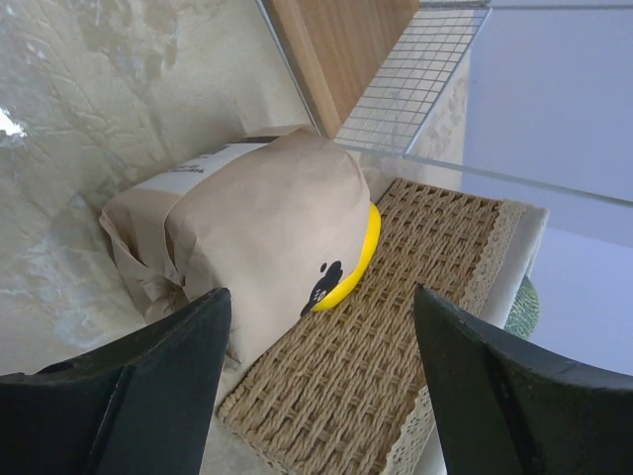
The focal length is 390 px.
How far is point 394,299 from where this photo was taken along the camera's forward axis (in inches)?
14.60

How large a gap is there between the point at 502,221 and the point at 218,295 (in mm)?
361

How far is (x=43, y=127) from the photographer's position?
0.166 m

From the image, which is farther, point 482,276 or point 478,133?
point 478,133

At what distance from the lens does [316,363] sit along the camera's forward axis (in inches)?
13.50

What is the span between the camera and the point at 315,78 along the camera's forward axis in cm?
28.7

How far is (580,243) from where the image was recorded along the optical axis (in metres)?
0.711

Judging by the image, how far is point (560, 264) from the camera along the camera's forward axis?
2.261ft

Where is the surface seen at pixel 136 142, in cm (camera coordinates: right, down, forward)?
(-9.8, -5.3, 20.3)

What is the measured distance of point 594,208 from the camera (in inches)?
26.23

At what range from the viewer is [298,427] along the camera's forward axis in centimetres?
30.8

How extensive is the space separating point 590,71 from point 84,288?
0.656 meters

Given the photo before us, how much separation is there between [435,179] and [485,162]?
15.8 centimetres

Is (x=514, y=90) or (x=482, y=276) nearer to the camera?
(x=482, y=276)

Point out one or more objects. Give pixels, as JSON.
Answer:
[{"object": "yellow mango", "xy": [368, 252]}]

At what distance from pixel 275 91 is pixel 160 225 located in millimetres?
156

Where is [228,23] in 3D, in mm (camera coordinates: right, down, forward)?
(-56, -130, 227)

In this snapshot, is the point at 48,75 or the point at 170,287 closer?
the point at 48,75
